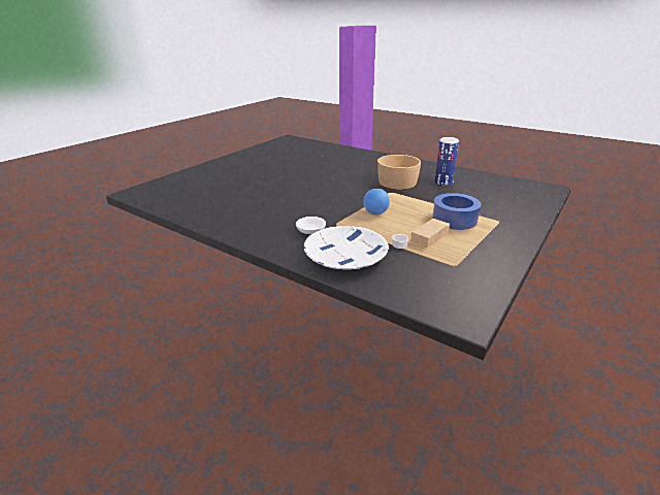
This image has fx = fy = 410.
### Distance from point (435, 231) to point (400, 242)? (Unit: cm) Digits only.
8.8

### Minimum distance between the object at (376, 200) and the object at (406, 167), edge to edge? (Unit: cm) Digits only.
14.8

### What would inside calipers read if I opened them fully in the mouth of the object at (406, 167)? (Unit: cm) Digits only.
11.9

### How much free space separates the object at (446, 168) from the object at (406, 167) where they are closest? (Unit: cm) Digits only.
4.7

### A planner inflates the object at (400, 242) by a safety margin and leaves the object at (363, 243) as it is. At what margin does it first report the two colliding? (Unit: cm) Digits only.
1.9

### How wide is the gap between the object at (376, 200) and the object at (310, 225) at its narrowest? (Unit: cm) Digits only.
11.6

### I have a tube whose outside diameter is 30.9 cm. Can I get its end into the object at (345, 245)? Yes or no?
no

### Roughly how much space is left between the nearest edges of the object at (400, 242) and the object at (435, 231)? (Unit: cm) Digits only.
1.2

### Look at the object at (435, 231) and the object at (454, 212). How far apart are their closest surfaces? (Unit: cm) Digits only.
2.1

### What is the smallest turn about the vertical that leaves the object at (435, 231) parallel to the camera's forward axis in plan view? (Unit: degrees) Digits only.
43

